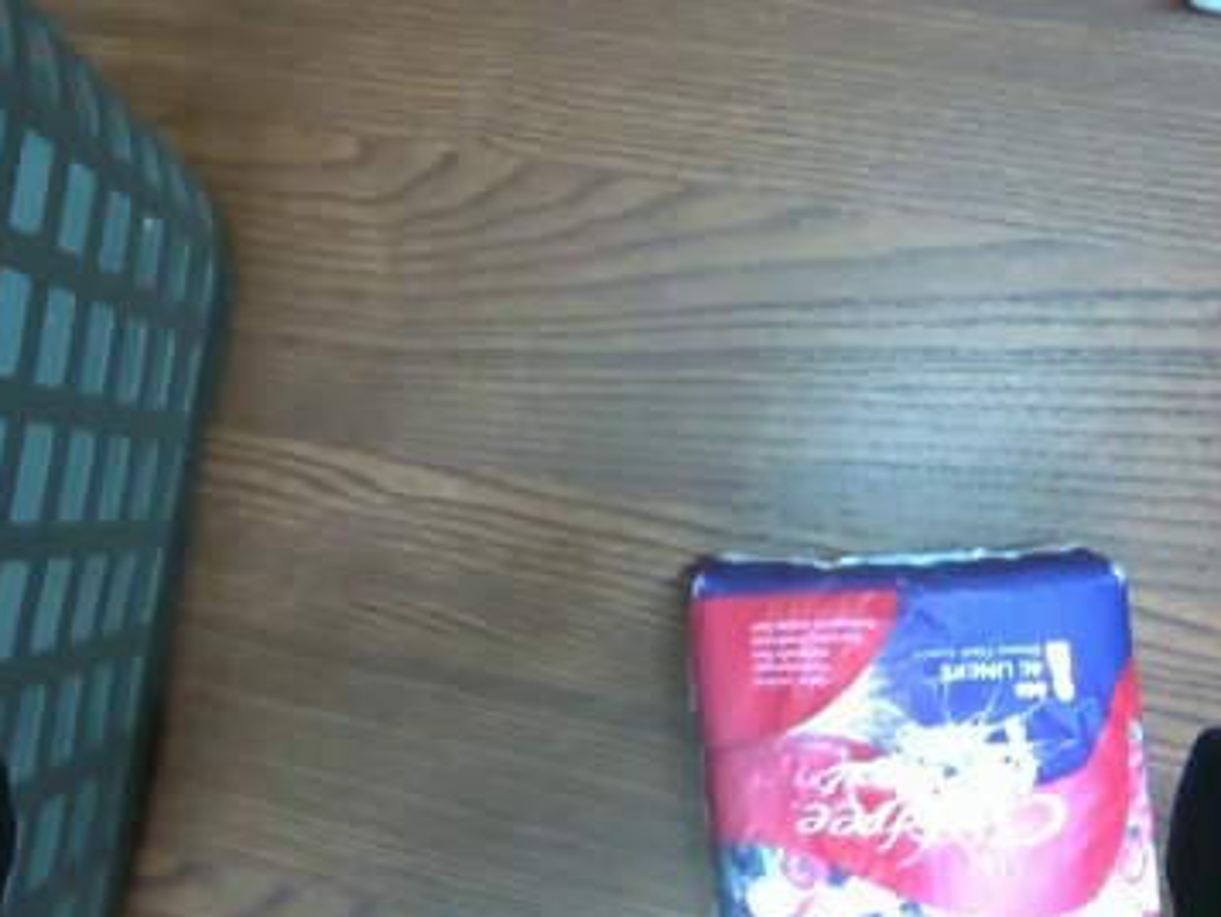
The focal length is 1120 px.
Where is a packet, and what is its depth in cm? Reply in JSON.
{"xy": [928, 802], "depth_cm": 33.1}
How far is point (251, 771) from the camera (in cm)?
42.1
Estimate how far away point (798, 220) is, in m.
0.417
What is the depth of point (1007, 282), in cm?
40.4
